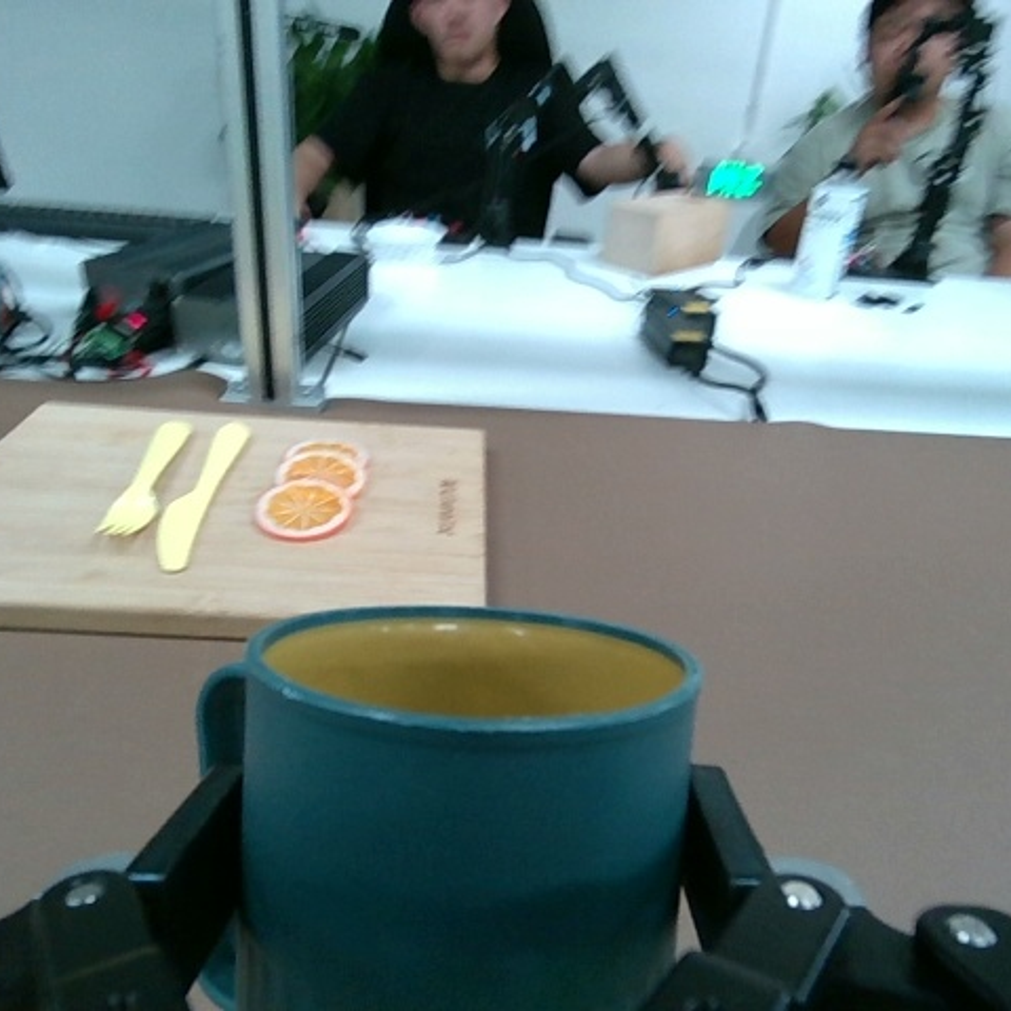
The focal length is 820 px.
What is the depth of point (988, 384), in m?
0.89
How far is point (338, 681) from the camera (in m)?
0.15
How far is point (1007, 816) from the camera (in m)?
0.36
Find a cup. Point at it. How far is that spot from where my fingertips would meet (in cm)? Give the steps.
Where the fingertips would meet: at (467, 823), depth ≈ 16.4 cm
Cup: at (466, 774), depth ≈ 10.3 cm
Ahead = object depth − fingertip depth = 10.3 − 16.4 = -6.1 cm
Right of the fingertips ≈ 0.4 cm
Down from the fingertips ≈ -2.9 cm
Distance = √(ahead² + right² + down²) = √((-6.1)² + 0.4² + (-2.9)²) = 6.8 cm
